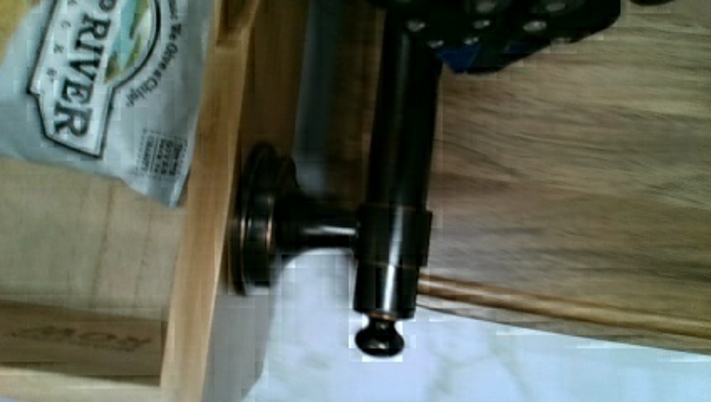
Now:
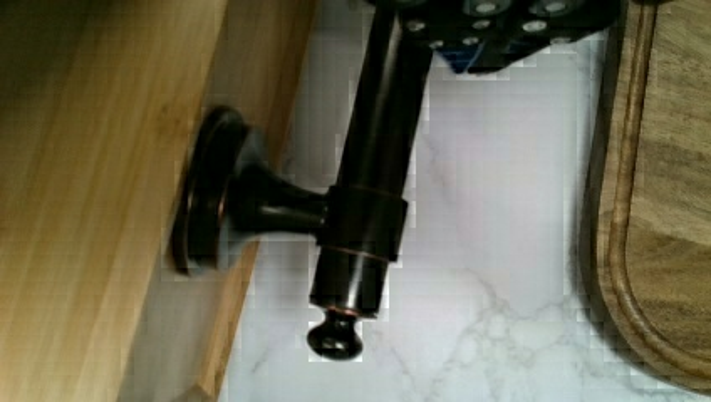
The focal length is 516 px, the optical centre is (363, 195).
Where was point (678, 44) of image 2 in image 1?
out of view
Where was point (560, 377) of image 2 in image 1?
[317, 306]
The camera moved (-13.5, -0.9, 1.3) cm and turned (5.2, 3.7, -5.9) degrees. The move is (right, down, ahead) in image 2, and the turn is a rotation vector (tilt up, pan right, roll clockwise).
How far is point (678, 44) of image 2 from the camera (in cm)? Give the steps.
Same point in image 1: out of view, so can't triangulate
Depth by eye ~ 24.8 cm
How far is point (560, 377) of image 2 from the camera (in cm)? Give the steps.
Same point in image 1: (317, 306)
Lens distortion: small
Corrected for the turn = (317, 306) rotated by (-5.2, -3.7, 5.9) degrees = (268, 350)
Shift in x = 268 - 560 = -292 px
Pixels from centre = 268 - 363 = -95 px
Depth = (focal length * move right - pixels from centre * move ahead) / shift = (516 * (-13.5) - (-95) * 1.3) / (-292) = (-6966 - (-123.5)) / (-292) = -6842.5 / (-292) = 23.4 cm
